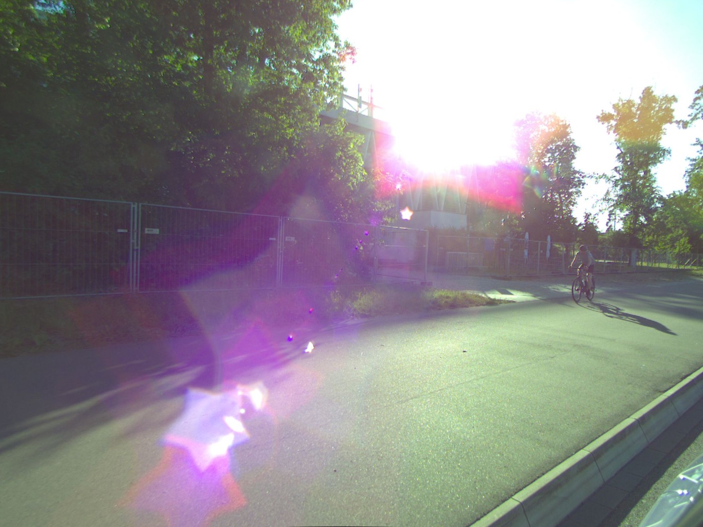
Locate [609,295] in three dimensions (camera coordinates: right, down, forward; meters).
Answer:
(8.58, 1.02, 14.73)

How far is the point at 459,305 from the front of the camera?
10.6 meters

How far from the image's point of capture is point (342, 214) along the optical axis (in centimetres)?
1337

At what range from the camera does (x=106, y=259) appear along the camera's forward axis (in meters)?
9.81

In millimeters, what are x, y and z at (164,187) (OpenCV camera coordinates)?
(-4986, -1945, 11484)

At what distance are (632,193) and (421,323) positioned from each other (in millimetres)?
47851

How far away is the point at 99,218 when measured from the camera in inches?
382

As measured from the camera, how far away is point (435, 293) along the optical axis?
1183 cm

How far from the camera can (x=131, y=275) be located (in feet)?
33.9

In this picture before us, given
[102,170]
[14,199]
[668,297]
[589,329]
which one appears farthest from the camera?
[668,297]

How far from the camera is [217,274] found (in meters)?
10.8

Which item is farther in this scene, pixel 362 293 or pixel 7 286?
pixel 362 293

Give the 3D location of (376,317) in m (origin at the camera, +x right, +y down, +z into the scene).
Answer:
(0.48, 0.99, 8.29)

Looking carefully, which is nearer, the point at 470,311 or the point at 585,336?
the point at 585,336

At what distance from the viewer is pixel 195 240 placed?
11950 millimetres

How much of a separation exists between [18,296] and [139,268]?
2501 mm

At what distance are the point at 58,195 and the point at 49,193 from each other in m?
1.47

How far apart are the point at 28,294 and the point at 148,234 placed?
2.67 meters

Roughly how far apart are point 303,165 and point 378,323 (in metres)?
6.26

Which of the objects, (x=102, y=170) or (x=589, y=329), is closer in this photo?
(x=589, y=329)

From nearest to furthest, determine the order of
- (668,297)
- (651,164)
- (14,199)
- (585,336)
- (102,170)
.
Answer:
(585,336), (14,199), (102,170), (668,297), (651,164)

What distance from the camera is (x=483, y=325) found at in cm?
785

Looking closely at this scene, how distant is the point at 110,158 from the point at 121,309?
3.82 metres
